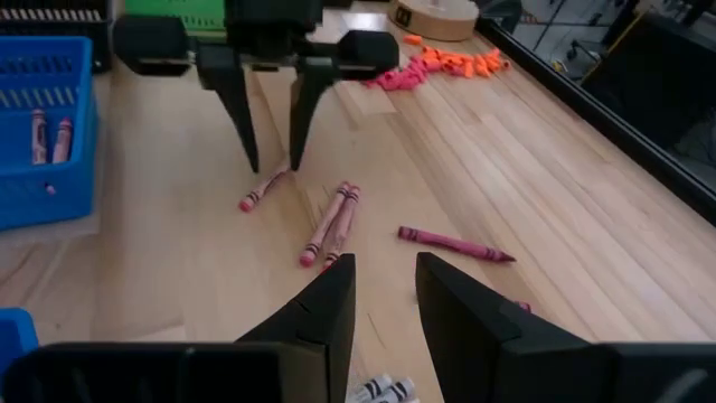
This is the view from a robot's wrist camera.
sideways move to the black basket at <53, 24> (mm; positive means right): -263
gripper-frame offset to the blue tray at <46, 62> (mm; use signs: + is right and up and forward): -252, +61, +204
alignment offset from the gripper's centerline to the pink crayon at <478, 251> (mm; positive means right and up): +81, -75
